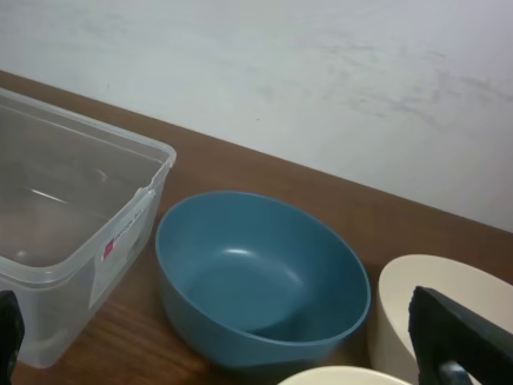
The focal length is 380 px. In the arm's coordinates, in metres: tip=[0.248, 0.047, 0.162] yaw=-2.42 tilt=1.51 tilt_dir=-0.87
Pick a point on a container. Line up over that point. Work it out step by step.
Container: pixel (35, 231)
Going straight down, the gripper lands: below the picture
Offset right in the picture ≈ -0.126 m
Offset up in the picture ≈ 0.220 m
Picture right, in the arm's axes = (cos(yaw), sin(yaw)) = (cos(-2.42), sin(-2.42)) = (-0.751, -0.661)
Picture up, in the arm's axes = (-sin(yaw), cos(yaw)) = (0.661, -0.751)
Move = offset right × picture right + offset up × picture up = -0.126 × (-0.751, -0.661) + 0.220 × (0.661, -0.751) = (0.240, -0.082) m
Target = tip + move = (0.248, 0.047) + (0.240, -0.082) = (0.488, -0.035) m
Distance to move = √(0.240² + (-0.082)²) = 0.254 m
Lined up before moving (within 0.02 m)? 0.254 ≥ 0.02, so no
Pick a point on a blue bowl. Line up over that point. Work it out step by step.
Blue bowl: pixel (265, 294)
Going straight down, the gripper lands: below the picture
Offset right in the picture ≈ 0.092 m
Offset up in the picture ≈ 0.186 m
Picture right, in the arm's axes = (cos(yaw), sin(yaw)) = (cos(-2.42), sin(-2.42)) = (-0.751, -0.661)
Picture up, in the arm's axes = (-sin(yaw), cos(yaw)) = (0.661, -0.751)
Move = offset right × picture right + offset up × picture up = 0.092 × (-0.751, -0.661) + 0.186 × (0.661, -0.751) = (0.054, -0.200) m
Target = tip + move = (0.248, 0.047) + (0.054, -0.200) = (0.302, -0.153) m
Distance to move = √(0.054² + (-0.200)²) = 0.207 m
Lined up before moving (within 0.02 m)? 0.207 ≥ 0.02, so no
